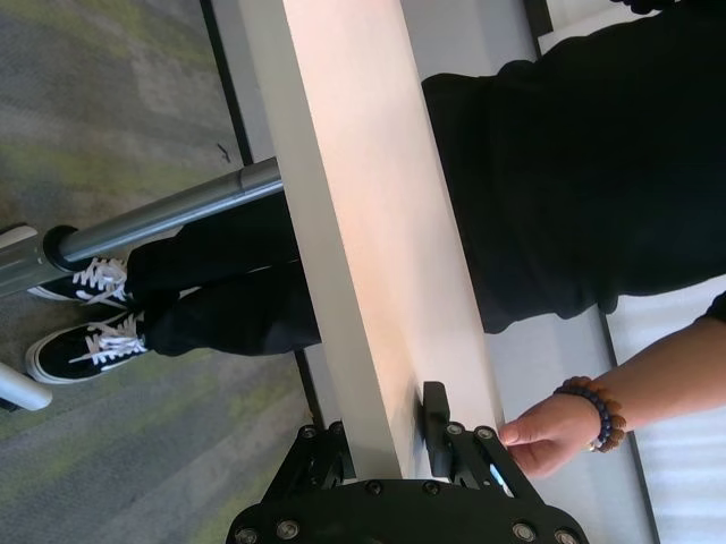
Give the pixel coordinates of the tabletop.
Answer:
(373, 228)

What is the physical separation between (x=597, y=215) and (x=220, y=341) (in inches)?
25.03

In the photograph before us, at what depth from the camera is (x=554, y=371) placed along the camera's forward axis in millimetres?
1331

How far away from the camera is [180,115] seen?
131.6cm

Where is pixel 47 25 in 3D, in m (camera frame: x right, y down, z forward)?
(-0.696, -0.549, 0.977)

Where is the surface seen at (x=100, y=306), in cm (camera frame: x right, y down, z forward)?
(-54.2, 6.6, 91.7)

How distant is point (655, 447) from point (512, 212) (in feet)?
3.628

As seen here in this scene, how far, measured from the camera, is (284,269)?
0.758 m

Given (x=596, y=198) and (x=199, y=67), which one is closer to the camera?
(x=596, y=198)

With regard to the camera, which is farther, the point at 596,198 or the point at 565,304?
the point at 565,304

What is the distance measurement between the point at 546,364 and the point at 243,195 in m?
1.210

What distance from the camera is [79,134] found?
3.252 feet

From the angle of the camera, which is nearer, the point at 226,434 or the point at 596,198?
the point at 596,198

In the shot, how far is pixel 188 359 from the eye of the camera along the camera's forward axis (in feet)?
3.728

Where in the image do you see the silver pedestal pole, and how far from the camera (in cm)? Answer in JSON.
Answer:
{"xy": [159, 220], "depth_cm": 39.6}

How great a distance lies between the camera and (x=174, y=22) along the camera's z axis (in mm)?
1390

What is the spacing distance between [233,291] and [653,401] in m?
0.630

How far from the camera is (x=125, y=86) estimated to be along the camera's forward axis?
1144 mm

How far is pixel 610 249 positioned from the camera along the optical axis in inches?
19.40
